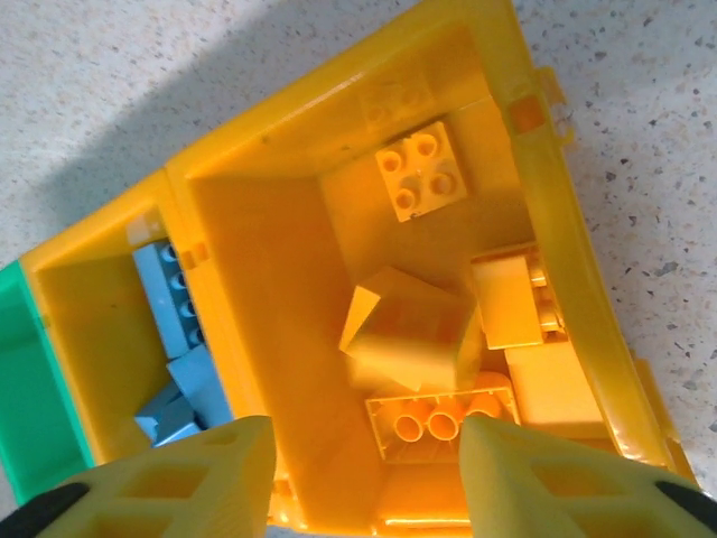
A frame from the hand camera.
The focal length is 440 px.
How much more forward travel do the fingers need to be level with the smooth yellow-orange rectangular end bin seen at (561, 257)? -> Approx. 0.022 m.
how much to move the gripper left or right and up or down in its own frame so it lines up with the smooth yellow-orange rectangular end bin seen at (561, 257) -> It's 0.044 m to the right and 0.032 m up.
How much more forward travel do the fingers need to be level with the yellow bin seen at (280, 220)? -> Approx. 0.103 m.
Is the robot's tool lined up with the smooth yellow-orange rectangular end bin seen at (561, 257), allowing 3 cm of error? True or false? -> False
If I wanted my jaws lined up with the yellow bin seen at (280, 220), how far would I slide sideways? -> 0.035 m to the left, approximately.
